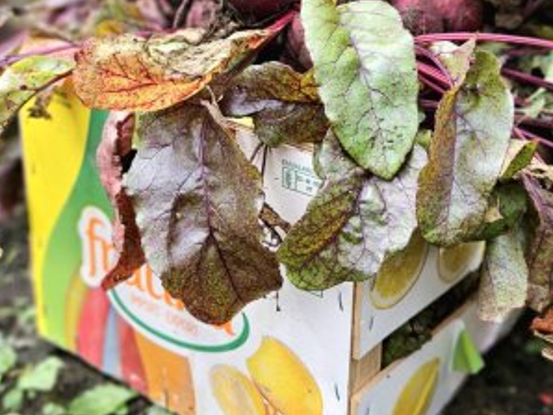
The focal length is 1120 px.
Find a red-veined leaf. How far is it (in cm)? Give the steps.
Position in the image: (156, 67)
Edge pixels: (75, 82), (268, 37)
Size in pixels = sqrt((268 - 75)**2 + (82 - 37)**2) = 198 px
Physical size ~ 13.9 cm
Depth = focal length * physical size / size in pixels = 1120 * 13.9 / 198 = 78.6 cm
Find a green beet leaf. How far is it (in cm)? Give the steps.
Position in the image: (201, 212)
Edge pixels: (169, 108), (232, 315)
Size in pixels = sqrt((232 - 169)**2 + (315 - 108)**2) = 216 px
Physical size ~ 15.0 cm
Depth = focal length * physical size / size in pixels = 1120 * 15.0 / 216 = 77.8 cm
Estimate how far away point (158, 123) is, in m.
0.786
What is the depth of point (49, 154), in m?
0.967
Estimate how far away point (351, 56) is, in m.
0.766
